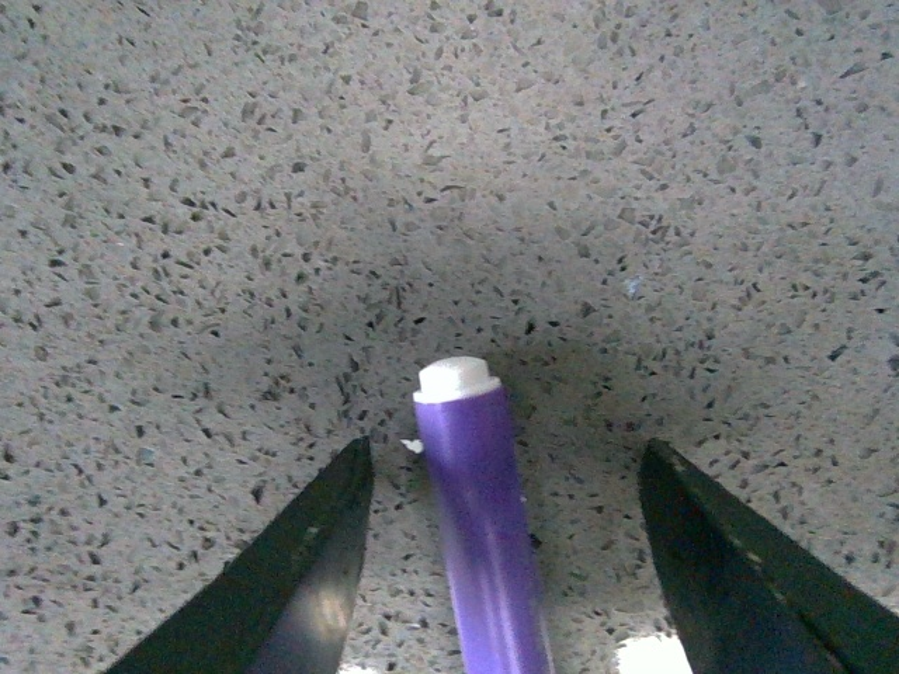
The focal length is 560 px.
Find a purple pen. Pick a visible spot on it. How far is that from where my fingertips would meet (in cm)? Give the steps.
Where the fingertips would meet: pixel (499, 463), depth ≈ 10.2 cm
Purple pen: pixel (464, 413), depth ≈ 9.2 cm
Forward = object depth - fingertip depth = 9.2 - 10.2 = -1.0 cm
Right of the fingertips ≈ -0.7 cm
Down from the fingertips ≈ -1.0 cm
Straight-line distance = sqrt(forward^2 + right^2 + down^2) = sqrt((-1.0)^2 + (-0.7)^2 + (-1.0)^2) = 1.6 cm
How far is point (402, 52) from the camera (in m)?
0.103
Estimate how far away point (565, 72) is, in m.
0.101
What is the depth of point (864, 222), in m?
0.100
